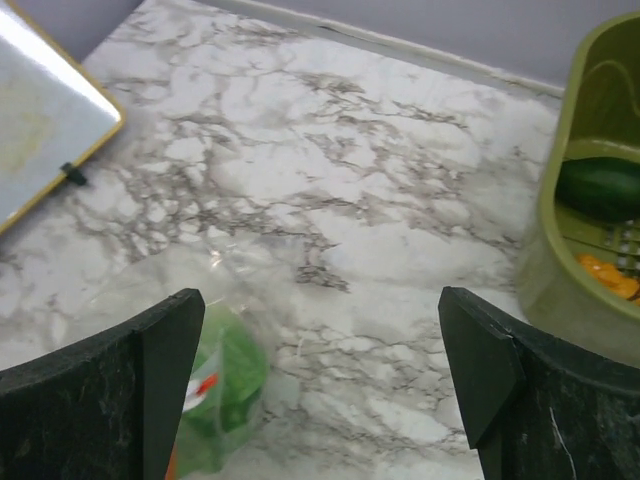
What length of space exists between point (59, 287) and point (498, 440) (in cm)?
53.8

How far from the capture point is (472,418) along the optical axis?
0.115 m

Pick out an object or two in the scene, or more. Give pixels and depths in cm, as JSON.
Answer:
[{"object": "olive bin", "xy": [570, 290], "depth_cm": 28.2}]

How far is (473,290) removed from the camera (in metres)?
0.435

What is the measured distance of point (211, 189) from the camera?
54.1cm

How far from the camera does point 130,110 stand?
62.5 centimetres

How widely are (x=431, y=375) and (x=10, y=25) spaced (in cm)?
61.1

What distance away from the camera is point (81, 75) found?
552 millimetres

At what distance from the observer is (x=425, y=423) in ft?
1.275

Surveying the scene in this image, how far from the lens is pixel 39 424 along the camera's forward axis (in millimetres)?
69

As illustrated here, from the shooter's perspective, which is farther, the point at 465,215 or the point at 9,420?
the point at 465,215

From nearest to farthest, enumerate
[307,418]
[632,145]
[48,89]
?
[307,418] → [632,145] → [48,89]

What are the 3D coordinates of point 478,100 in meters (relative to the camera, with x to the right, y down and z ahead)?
(0.202, -0.177, 0.541)

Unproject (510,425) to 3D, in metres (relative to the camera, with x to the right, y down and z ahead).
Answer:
(0.041, 0.040, 0.090)

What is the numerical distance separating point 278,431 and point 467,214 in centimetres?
29.8

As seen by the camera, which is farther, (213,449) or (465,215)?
(465,215)

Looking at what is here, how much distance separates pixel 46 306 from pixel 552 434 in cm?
55.9

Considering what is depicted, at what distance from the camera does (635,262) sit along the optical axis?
1.303 ft
